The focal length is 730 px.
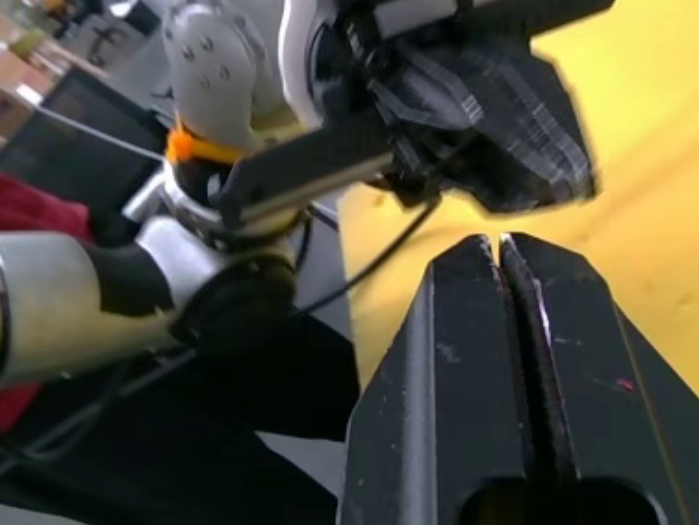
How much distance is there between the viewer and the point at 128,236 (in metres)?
0.396

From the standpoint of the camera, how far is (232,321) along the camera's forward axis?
0.375 meters

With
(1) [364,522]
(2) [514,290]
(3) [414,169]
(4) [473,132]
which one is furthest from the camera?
(3) [414,169]

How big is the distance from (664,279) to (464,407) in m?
0.269

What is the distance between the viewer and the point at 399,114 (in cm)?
15.4

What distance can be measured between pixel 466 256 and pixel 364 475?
3.2 cm

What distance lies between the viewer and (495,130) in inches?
4.89

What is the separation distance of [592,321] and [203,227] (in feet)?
0.974

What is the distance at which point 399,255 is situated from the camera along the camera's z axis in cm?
45.1

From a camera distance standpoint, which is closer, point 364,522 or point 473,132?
point 364,522

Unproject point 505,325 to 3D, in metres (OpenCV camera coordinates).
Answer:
(0.015, 0.006, 0.072)

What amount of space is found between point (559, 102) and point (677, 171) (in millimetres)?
239

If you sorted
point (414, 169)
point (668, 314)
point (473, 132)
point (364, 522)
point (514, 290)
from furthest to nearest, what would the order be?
point (668, 314) → point (414, 169) → point (473, 132) → point (514, 290) → point (364, 522)

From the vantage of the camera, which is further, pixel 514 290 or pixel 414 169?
pixel 414 169

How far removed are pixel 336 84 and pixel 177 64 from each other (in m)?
0.137

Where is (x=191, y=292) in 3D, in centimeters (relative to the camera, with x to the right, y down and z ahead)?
(-7.6, 1.4, 36.3)

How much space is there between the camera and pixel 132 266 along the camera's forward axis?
1.171 ft

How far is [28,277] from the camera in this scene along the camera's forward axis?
0.319 metres

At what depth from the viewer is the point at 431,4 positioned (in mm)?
164

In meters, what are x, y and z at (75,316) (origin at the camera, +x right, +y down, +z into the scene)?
(-0.119, 0.023, 0.332)

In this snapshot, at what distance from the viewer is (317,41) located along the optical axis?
0.177m

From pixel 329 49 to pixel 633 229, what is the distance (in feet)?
0.700

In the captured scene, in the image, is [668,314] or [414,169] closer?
[414,169]
